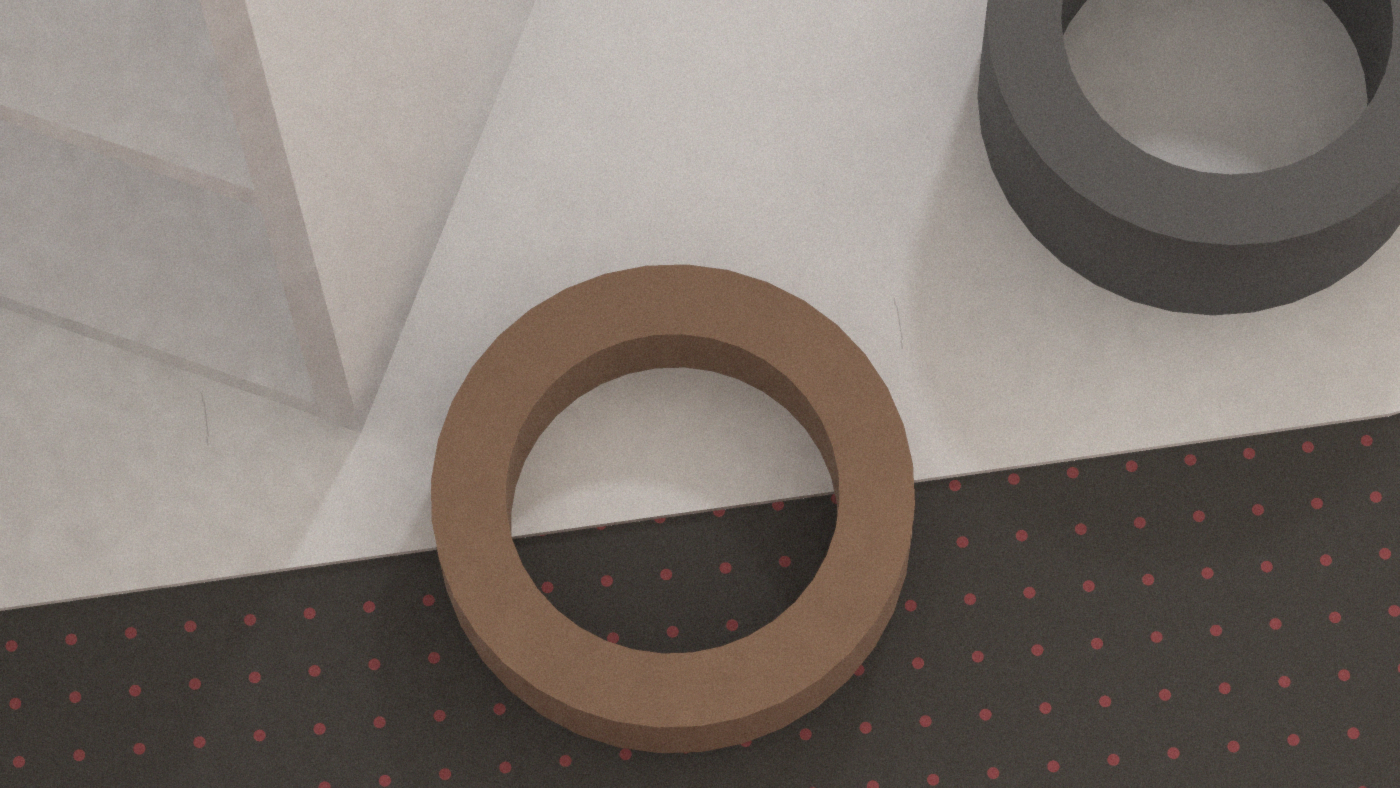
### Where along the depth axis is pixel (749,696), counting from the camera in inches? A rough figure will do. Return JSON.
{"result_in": 41}

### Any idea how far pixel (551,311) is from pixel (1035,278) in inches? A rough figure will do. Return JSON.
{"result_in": 5}

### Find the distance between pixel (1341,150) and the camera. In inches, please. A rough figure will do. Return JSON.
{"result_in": 42}

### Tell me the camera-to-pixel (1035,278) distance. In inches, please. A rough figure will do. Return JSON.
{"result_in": 43}

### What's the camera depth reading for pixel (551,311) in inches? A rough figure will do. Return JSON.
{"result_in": 42}

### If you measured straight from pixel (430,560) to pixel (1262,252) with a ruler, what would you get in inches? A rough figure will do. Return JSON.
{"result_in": 8}

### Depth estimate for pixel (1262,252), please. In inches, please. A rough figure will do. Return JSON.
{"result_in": 41}

